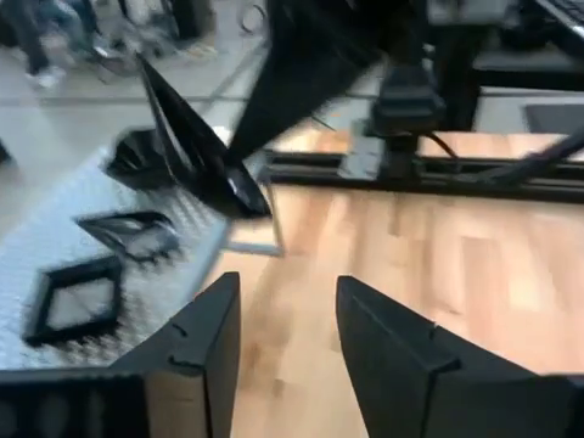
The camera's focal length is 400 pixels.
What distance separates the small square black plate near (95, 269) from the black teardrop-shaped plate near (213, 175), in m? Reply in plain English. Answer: The estimated distance from the black teardrop-shaped plate near (213, 175) to the small square black plate near (95, 269) is 0.167 m.
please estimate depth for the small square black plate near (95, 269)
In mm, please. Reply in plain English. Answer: The small square black plate near (95, 269) appears at a camera distance of 302 mm.
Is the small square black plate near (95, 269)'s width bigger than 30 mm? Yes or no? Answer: Yes.
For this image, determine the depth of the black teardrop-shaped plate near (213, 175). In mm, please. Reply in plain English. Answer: Along the camera's viewing axis, the black teardrop-shaped plate near (213, 175) is 185 mm out.
